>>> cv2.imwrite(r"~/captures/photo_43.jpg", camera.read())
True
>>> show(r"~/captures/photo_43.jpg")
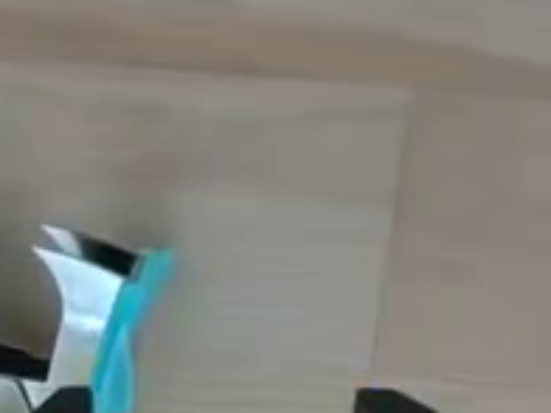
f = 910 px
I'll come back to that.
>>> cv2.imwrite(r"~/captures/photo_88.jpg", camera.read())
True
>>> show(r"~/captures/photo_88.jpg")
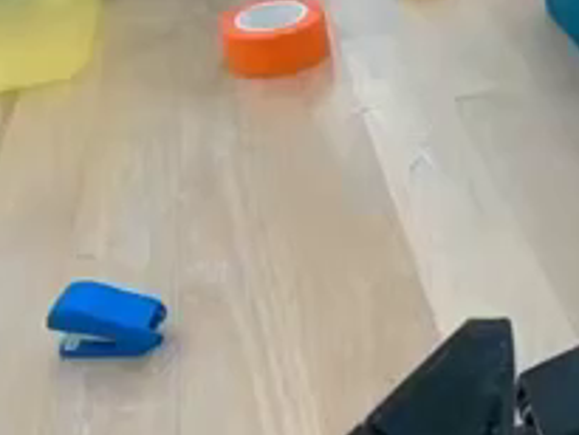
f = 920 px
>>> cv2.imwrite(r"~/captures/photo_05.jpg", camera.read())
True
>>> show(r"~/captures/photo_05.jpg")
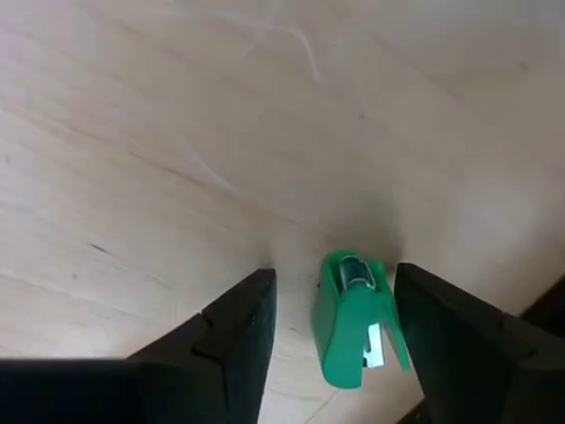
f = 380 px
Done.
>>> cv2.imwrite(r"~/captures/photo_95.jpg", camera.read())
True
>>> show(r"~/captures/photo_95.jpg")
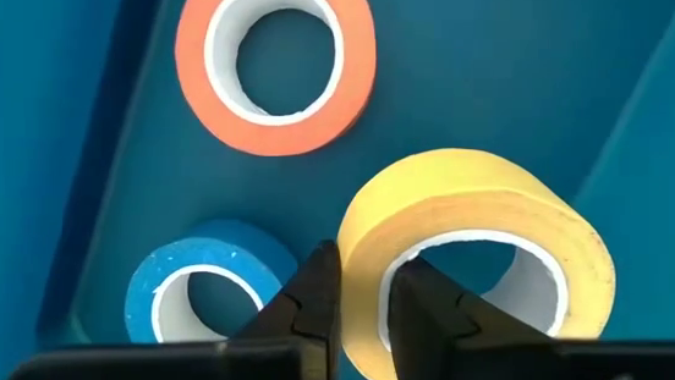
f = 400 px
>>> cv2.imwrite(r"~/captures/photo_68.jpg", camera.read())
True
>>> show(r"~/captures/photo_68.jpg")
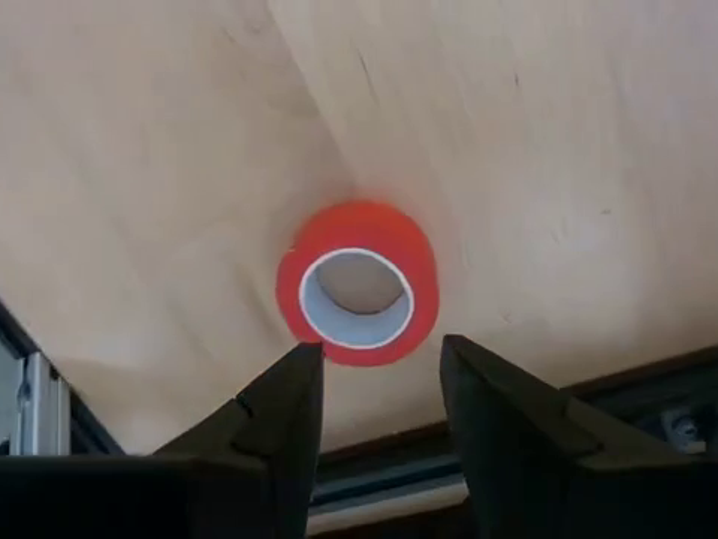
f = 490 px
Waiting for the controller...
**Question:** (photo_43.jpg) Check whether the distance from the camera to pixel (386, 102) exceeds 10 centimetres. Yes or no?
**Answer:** yes

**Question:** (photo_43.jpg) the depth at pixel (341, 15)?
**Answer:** The camera is 13.1 centimetres from pixel (341, 15).

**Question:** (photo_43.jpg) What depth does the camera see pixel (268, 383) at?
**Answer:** Looks like 15.3 centimetres.

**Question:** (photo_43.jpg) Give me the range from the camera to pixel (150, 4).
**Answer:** Around 13.1 centimetres.

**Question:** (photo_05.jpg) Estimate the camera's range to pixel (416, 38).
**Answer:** About 7.0 centimetres.

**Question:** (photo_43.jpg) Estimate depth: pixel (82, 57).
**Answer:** Pixel (82, 57) sits about 13.5 centimetres away.

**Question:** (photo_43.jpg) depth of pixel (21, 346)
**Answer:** The camera is 15.3 centimetres from pixel (21, 346).

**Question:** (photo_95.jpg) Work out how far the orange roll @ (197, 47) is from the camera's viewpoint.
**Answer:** It's about 11.1 centimetres away.

